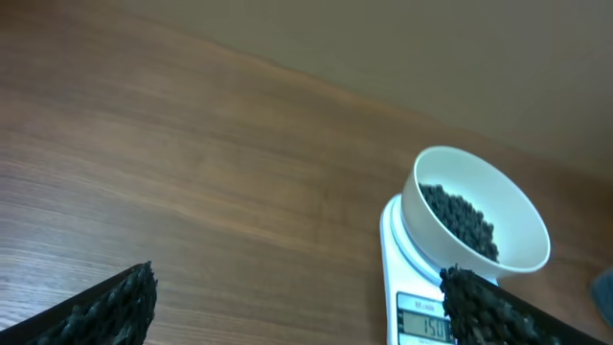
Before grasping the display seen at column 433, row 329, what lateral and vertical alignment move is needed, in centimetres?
right 13.0 / down 21.1
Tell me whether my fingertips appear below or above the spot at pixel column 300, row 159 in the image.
below
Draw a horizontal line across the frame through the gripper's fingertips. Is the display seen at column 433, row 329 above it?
no
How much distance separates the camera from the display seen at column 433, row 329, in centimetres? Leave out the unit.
31.7
